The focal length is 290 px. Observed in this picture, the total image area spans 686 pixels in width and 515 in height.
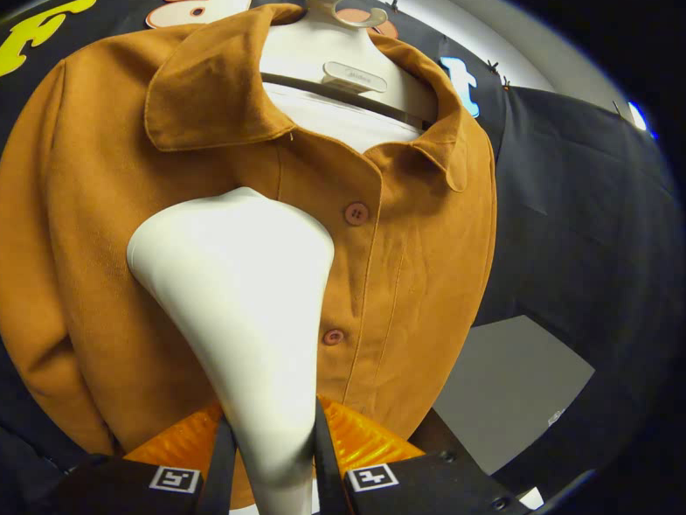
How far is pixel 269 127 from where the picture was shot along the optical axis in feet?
0.354

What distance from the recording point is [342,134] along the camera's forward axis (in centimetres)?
16.2

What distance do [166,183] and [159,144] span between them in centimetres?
2.3

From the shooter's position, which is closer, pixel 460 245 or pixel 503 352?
pixel 460 245

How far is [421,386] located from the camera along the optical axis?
26.9cm

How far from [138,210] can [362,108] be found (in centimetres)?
15.7

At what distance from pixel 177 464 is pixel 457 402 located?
0.385 m

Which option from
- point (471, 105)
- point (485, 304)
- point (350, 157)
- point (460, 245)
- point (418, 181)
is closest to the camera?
point (350, 157)

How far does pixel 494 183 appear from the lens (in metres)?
0.266

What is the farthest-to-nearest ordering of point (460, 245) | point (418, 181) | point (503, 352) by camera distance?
point (503, 352) > point (460, 245) > point (418, 181)

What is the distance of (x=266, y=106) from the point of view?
0.104 meters

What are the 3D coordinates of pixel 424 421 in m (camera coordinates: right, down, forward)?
(0.127, 0.245, 0.320)

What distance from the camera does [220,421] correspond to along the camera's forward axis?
9.6 cm

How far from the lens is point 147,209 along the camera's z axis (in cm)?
11.0

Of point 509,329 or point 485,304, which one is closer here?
point 509,329

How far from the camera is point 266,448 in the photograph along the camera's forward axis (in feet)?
0.297

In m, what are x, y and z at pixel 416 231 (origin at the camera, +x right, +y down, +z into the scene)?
(0.054, -0.022, 0.205)

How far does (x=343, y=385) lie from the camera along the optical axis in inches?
8.01

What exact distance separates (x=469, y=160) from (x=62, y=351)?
0.356 metres

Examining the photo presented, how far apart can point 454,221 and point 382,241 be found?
0.083 metres

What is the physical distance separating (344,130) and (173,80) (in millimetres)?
104

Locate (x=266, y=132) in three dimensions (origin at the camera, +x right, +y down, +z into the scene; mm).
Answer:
(-29, -62, 109)

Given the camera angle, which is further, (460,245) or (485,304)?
(485,304)
